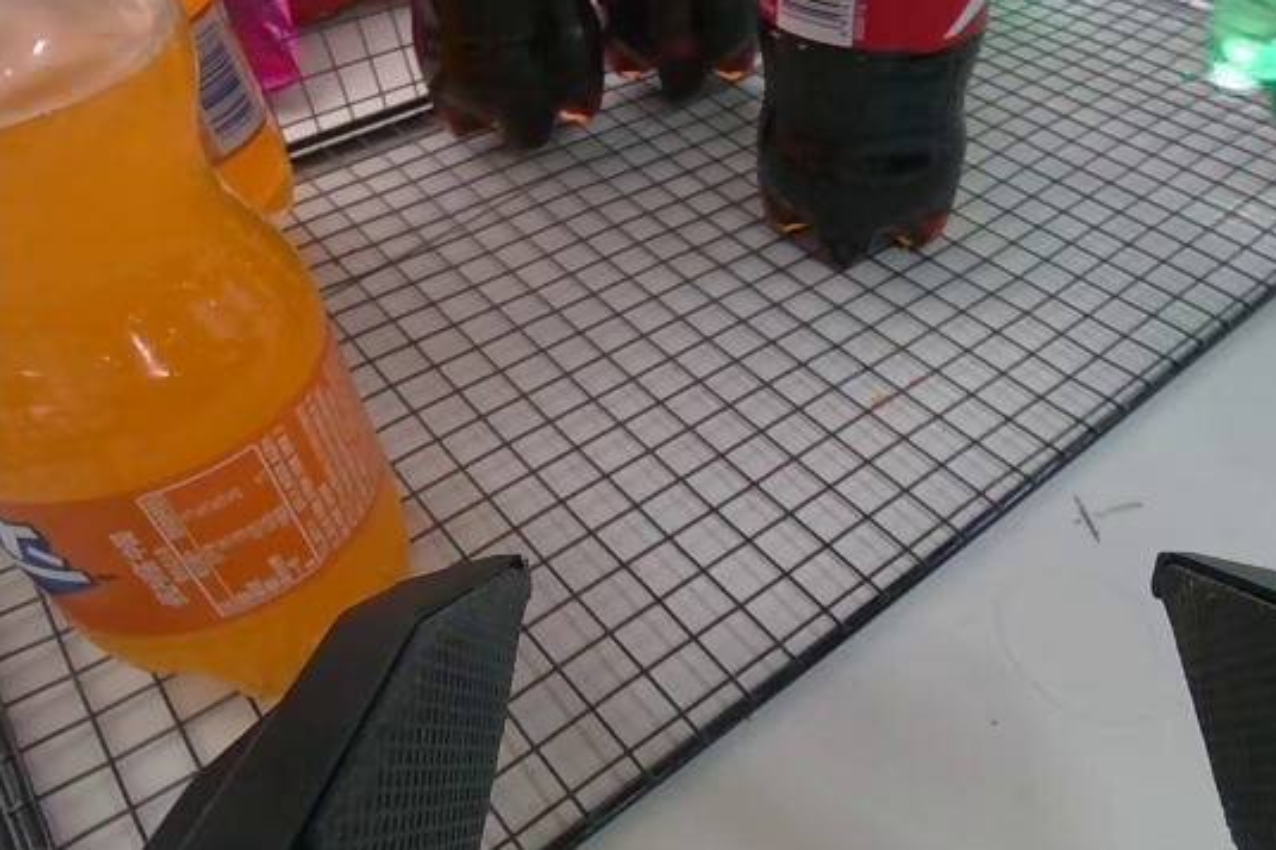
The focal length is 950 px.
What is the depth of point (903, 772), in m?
0.181
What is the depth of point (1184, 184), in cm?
31.9
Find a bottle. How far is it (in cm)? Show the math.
Location: (505, 20)
Opposite edges: (415, 41), (597, 14)
Span in the image = sqrt((597 - 415)^2 + (41 - 14)^2) = 184 px
True span ≈ 5.9 cm
Depth = focal length * true span / span in the image = 950 * 5.9 / 184 = 30.5 cm
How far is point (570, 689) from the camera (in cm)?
19.5
